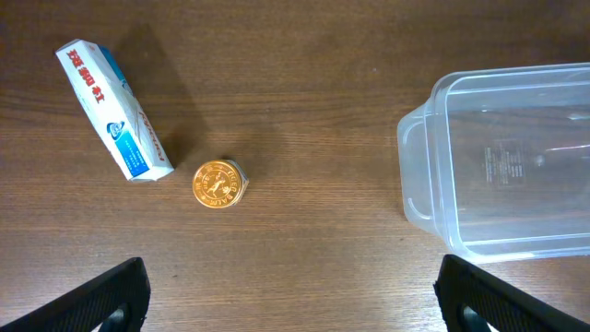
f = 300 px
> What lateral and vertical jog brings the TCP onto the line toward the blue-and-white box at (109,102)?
Jog 151 mm to the left and 13 mm up.
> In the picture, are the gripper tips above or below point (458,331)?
In the picture, the gripper tips are above point (458,331).
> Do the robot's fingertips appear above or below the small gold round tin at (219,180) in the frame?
In the frame, the robot's fingertips are below the small gold round tin at (219,180).
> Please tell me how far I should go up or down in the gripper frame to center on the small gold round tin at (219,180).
The up/down offset of the small gold round tin at (219,180) from the tool axis, in the gripper frame, is 42 mm down.
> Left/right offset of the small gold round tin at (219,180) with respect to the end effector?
Should be 60 mm to the left.
